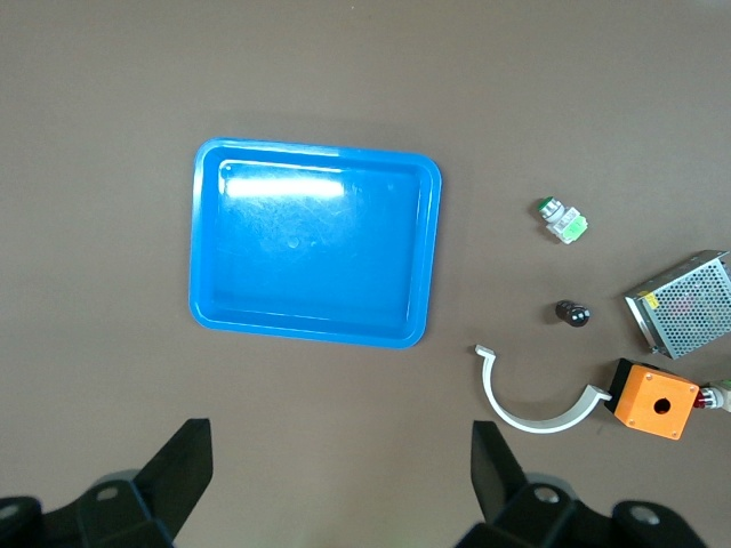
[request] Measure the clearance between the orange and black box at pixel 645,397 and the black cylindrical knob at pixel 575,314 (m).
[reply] 0.095 m.
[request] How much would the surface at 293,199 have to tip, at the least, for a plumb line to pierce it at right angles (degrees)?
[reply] 0 degrees.
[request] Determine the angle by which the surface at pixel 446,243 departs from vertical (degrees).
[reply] 90 degrees.
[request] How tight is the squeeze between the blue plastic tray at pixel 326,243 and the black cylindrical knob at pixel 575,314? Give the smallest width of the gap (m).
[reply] 0.178 m.
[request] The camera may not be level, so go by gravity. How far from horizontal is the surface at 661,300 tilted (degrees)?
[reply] 5 degrees.
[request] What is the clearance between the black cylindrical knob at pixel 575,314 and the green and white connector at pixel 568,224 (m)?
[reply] 0.080 m.
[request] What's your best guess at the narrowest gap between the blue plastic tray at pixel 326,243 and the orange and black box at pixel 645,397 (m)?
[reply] 0.271 m.
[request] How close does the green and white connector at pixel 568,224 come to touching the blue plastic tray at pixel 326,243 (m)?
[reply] 0.130 m.
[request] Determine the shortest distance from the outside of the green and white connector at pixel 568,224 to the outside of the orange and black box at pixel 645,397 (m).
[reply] 0.182 m.
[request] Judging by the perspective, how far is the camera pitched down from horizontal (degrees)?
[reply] 82 degrees.
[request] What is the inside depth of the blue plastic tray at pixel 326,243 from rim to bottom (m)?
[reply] 0.027 m.
